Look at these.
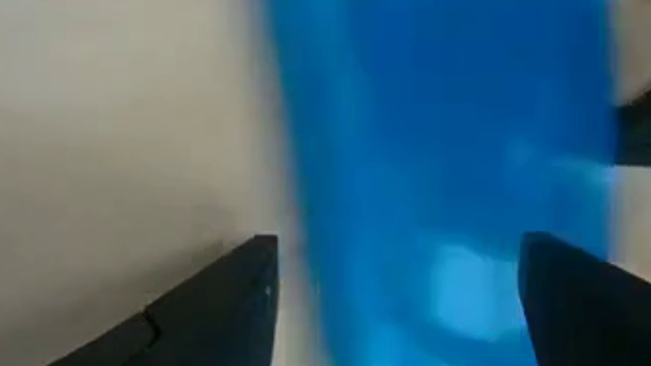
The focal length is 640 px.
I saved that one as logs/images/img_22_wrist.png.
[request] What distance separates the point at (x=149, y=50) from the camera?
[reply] Roughly 8.6 cm.
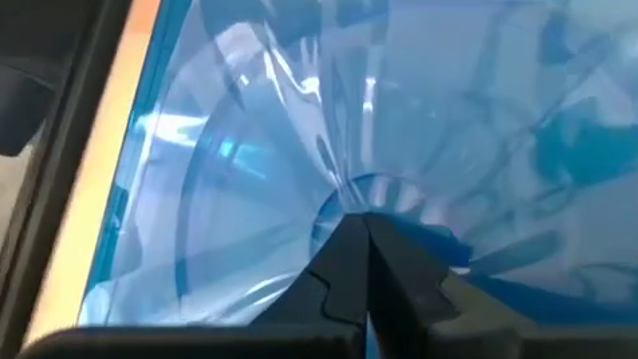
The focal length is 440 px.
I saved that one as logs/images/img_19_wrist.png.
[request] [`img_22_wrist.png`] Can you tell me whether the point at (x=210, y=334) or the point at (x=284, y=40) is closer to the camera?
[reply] The point at (x=210, y=334).
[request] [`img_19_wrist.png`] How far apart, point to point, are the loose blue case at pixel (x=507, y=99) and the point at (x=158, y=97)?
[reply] Roughly 10.3 cm.
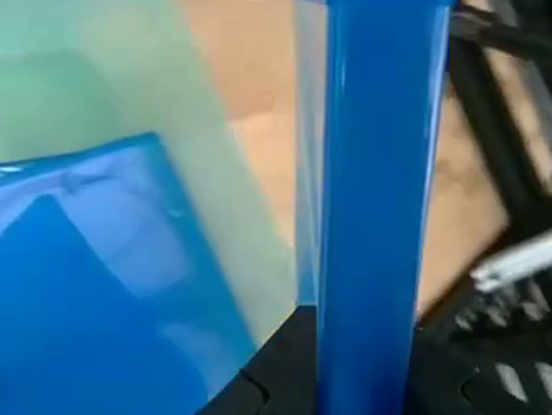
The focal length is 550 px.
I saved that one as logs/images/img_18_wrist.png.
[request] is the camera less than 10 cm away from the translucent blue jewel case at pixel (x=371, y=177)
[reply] Yes.
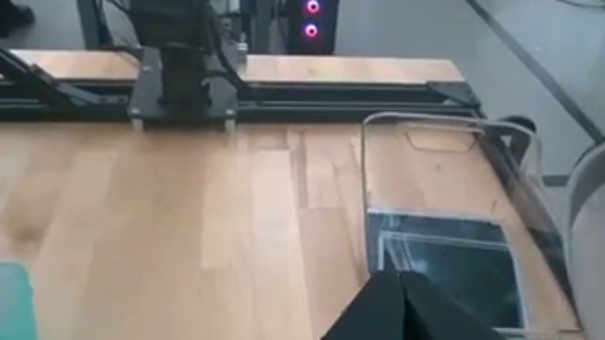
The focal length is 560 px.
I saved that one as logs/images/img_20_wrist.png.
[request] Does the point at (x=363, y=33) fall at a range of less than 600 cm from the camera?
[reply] Yes.
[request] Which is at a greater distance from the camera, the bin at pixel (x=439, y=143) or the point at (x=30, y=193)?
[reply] The bin at pixel (x=439, y=143).
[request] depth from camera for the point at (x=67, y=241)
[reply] Roughly 52.3 cm.
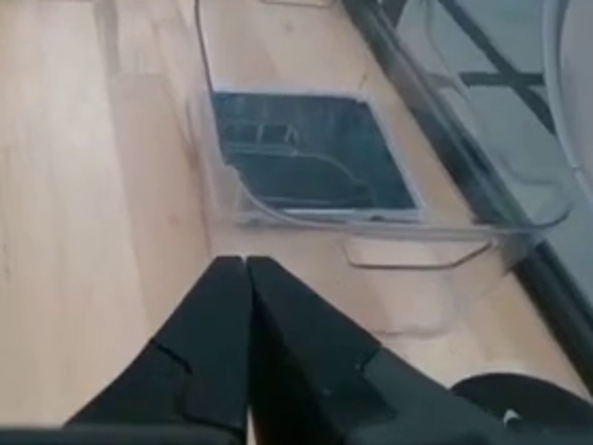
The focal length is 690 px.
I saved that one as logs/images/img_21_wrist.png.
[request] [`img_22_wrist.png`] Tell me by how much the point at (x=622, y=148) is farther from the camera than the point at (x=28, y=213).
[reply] Roughly 14.7 cm.
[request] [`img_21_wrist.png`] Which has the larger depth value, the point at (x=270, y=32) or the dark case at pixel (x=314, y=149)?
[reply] The point at (x=270, y=32).
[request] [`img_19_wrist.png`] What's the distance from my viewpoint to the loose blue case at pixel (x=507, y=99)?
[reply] Roughly 11.2 cm.
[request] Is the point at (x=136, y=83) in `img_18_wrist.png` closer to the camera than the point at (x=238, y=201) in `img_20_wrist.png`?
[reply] Yes.
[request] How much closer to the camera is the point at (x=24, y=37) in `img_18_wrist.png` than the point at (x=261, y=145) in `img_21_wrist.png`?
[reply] 21.6 cm.
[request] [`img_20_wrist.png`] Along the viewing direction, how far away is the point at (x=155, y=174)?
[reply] Roughly 61.0 cm.
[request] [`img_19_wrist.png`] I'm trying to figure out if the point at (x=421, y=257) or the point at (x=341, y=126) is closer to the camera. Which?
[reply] The point at (x=421, y=257).
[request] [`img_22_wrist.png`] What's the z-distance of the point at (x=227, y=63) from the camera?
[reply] Roughly 9.6 cm.
